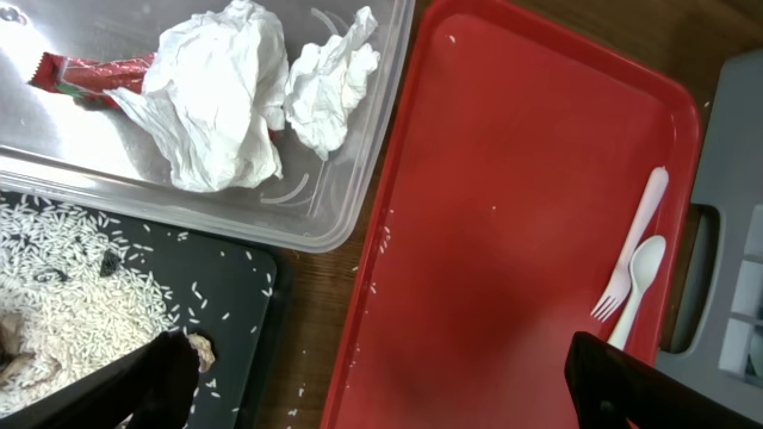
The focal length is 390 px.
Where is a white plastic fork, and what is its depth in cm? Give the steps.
Pixel: (618, 286)
Endpoints: (602, 321), (666, 171)
Apparent span = sqrt((666 - 602)**2 + (321 - 171)**2) = 163 px
Real span ~ 15.6 cm
Distance from the camera = focal length * real span / apparent span = 390 * 15.6 / 163 = 37.3 cm
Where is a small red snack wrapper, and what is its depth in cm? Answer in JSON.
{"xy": [73, 76], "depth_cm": 22.4}
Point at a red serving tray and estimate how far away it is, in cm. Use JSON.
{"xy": [541, 123], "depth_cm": 33.8}
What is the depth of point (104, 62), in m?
0.246
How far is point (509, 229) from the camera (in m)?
0.331
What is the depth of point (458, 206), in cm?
31.7
